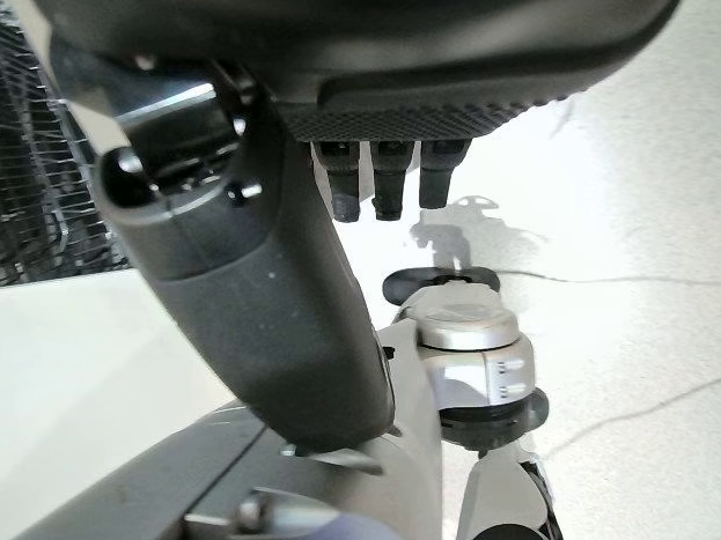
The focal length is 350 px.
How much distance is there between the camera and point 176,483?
70 millimetres

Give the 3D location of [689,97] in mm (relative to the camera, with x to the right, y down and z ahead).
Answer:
(446, -234, 478)

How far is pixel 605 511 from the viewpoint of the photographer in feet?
1.923

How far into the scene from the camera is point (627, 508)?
0.575 m

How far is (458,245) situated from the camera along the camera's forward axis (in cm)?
58.9

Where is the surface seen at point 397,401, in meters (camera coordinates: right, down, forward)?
(0.018, 0.064, 0.168)

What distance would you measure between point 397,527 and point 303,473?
0.024m

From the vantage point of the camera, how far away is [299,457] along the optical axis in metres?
0.079

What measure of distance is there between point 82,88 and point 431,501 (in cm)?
12.3

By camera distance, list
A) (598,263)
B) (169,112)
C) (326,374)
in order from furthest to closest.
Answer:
(598,263) > (326,374) > (169,112)

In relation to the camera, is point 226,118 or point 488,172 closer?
point 226,118

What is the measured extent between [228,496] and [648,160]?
647mm

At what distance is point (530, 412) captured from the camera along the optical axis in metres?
0.295

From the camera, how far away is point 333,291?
0.197 ft

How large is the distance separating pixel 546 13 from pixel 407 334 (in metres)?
0.235

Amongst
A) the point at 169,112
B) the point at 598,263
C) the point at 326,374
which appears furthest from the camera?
the point at 598,263

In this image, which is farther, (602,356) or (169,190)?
(602,356)

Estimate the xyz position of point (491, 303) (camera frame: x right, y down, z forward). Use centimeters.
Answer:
(11.8, 3.1, 31.8)

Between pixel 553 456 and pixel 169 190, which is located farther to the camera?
pixel 553 456

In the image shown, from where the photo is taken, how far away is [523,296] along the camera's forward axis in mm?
570

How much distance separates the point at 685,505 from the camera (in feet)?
1.814

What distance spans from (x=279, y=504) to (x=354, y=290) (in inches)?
1.76

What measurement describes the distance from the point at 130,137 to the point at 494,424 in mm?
289
